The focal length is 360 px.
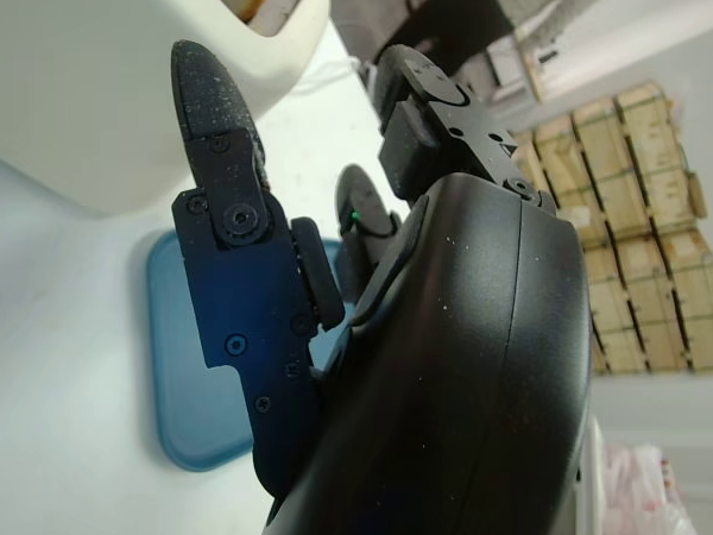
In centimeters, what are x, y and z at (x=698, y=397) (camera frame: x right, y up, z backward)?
(305.9, -116.5, -332.2)

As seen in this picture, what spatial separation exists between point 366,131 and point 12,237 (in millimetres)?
449

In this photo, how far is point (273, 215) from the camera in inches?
3.01

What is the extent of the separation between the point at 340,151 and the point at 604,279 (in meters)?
3.79

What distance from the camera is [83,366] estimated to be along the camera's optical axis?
0.19 meters

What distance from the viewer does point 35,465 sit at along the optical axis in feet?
0.54

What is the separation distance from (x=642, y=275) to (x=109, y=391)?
4107mm

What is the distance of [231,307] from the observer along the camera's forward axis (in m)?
0.07

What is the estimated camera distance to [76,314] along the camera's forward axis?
0.628ft

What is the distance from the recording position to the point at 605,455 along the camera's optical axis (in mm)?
1466

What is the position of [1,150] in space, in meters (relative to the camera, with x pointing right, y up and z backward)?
(-0.180, 0.059, -0.165)

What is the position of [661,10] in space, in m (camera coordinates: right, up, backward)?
(2.525, 2.128, -2.930)

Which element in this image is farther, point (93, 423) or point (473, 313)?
point (93, 423)

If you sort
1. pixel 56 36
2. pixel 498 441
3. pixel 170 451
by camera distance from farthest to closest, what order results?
pixel 170 451
pixel 56 36
pixel 498 441

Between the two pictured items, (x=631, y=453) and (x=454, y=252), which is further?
(x=631, y=453)

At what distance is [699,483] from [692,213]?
7.951ft

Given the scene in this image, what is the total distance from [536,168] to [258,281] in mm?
3921

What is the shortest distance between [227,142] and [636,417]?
463.8cm

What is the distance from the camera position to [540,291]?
0.07 metres

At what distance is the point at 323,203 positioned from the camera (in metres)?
0.40

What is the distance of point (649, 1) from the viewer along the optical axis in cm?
295.4

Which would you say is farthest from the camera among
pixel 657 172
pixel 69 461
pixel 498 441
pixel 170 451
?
pixel 657 172

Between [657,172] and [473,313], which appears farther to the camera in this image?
[657,172]
